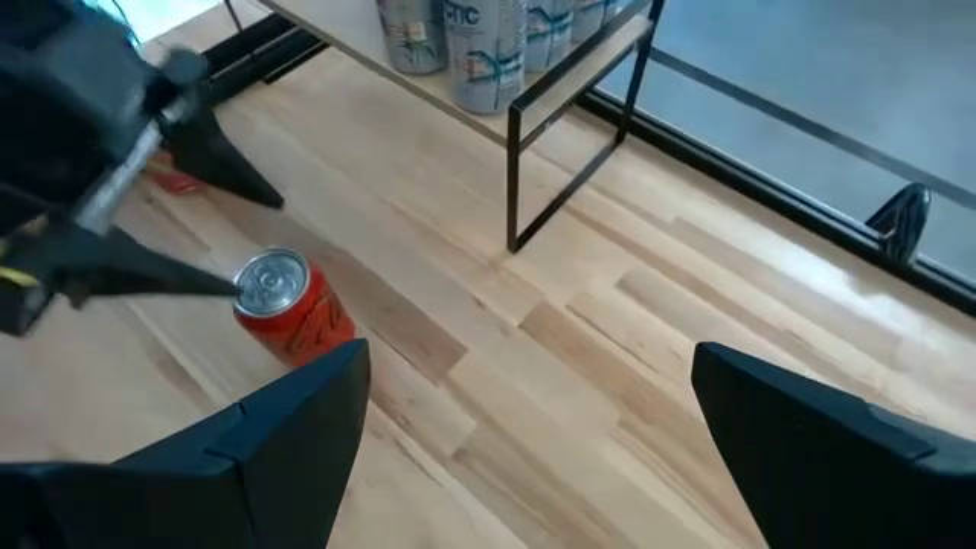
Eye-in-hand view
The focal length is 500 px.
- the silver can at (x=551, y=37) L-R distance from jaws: Right: 29 millimeters.
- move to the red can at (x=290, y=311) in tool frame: Left: 149 millimeters / down: 83 millimeters / forward: 203 millimeters.
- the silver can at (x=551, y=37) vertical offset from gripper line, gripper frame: Up: 93 millimeters.
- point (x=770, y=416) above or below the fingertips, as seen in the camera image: Below.
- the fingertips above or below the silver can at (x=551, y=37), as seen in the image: Below.
